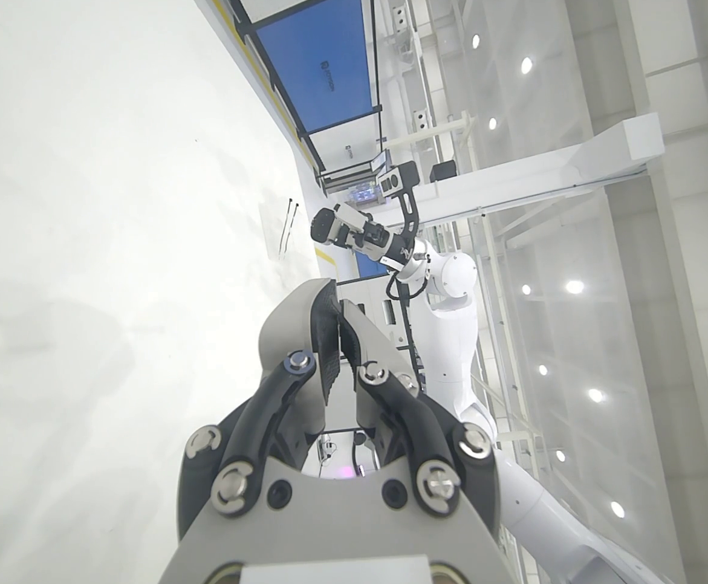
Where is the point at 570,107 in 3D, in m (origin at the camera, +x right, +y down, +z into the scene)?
(2.145, -1.869, 2.884)

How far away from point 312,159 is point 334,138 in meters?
0.31

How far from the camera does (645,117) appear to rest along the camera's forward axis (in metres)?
2.28

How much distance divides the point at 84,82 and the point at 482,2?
515.3cm

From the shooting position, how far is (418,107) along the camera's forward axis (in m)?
3.80

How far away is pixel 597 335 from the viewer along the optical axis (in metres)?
3.22

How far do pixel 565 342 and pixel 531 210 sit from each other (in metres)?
1.71

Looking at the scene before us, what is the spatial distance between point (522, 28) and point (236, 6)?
10.842ft

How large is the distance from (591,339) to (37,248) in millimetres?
4264

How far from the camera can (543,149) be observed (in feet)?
10.49

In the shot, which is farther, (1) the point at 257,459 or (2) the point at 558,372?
(2) the point at 558,372

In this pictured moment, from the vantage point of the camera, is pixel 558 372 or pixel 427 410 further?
pixel 558 372

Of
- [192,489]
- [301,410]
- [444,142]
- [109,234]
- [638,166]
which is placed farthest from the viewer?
[444,142]

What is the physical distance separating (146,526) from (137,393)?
0.262 ft

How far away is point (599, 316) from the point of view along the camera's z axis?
124.17 inches

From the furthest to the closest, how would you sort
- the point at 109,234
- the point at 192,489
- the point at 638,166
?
the point at 638,166 → the point at 109,234 → the point at 192,489

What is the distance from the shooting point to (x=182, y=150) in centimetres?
25.3

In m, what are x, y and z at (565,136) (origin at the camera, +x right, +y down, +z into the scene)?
(2.162, -1.623, 2.981)

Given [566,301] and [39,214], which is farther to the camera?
[566,301]

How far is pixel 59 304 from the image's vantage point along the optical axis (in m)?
0.13

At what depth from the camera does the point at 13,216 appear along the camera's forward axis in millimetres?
119

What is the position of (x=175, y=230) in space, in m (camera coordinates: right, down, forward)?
(-0.162, -0.056, 0.227)

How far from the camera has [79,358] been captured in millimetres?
138
